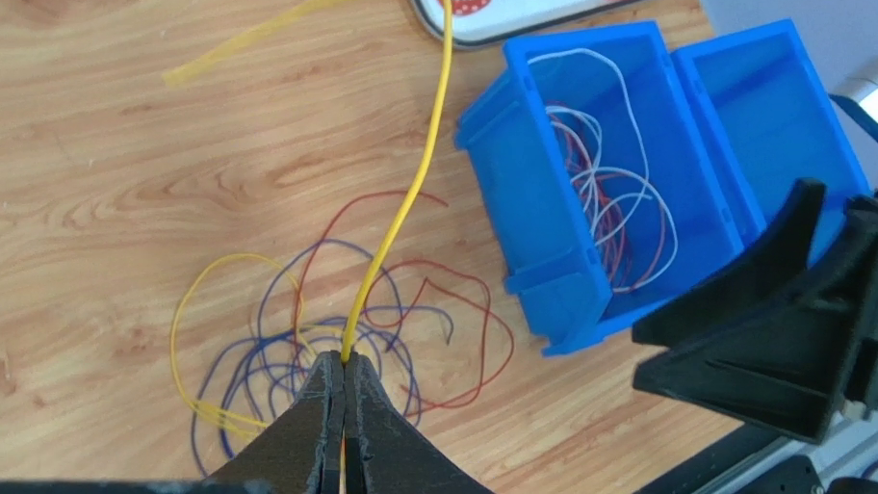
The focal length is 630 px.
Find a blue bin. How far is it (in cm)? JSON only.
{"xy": [576, 311], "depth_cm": 47.6}
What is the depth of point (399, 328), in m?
0.509
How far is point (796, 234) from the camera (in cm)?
31.9
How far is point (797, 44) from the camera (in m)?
0.565
